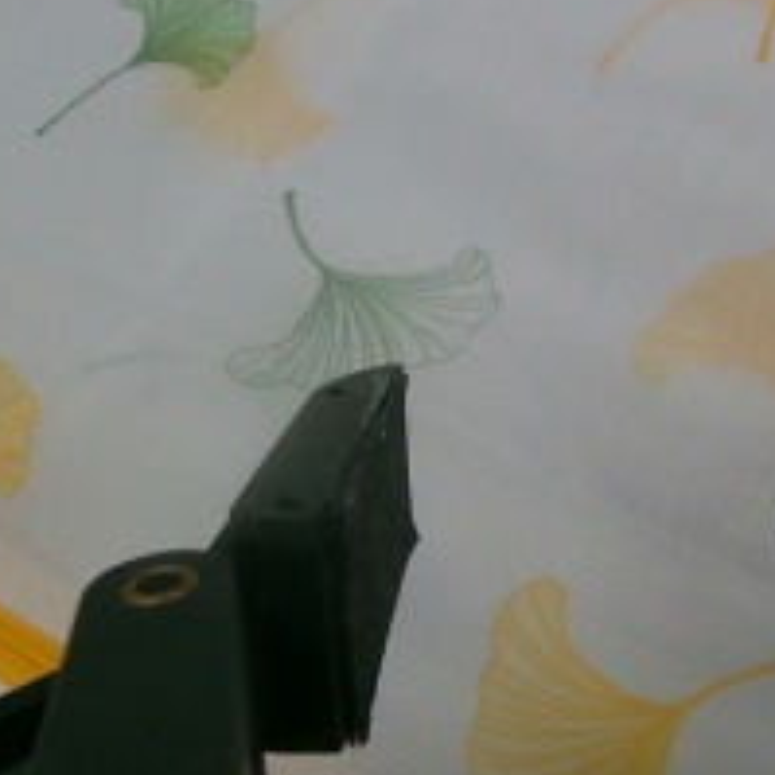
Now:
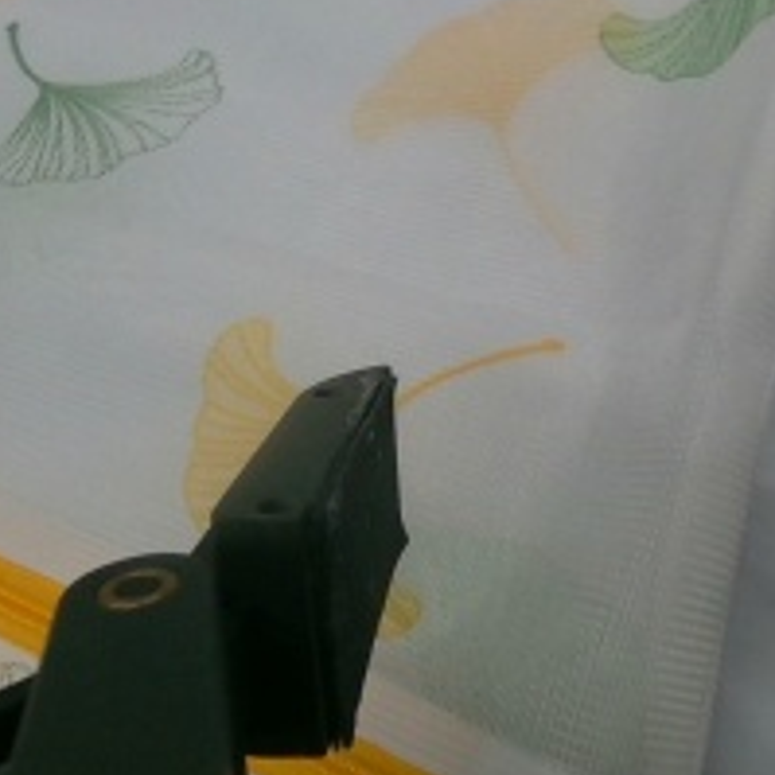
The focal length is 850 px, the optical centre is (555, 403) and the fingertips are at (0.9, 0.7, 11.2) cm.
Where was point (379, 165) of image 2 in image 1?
[665, 411]
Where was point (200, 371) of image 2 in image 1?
[488, 629]
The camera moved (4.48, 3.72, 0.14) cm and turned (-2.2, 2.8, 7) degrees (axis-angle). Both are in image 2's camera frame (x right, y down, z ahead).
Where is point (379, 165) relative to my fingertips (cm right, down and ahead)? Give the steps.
In image 1: (665, 411)
Lens distortion: small
With the camera's turn undone = (665, 411) rotated by (2.2, -2.8, -7) degrees = (621, 368)
Shift in x = 621 - 379 = 242 px
Pixels from centre = 621 - 555 = 66 px
Depth = (focal length * move right - pixels from centre * move ahead) / shift = (850 * 4.48 - 66 * 0.14) / 242 = (3808 - 9.24) / 242 = 3798.76 / 242 = 15.7 cm
Right of the camera = (x - centre x) * depth / focal length = (379 - 555) * 15.7 / 850 = -3.3 cm
Down from the camera = (y - centre y) * depth / focal length = (165 - 403) * 15.7 / 850 = -4.4 cm
From the fingertips = (right, down, depth) - fingertips = (-3.3, -4.4, 15.7) - (0.9, 0.7, 11.2) = (-4.2, -5.1, 4.5) cm
If I closed now, would that point be between the fingertips? no
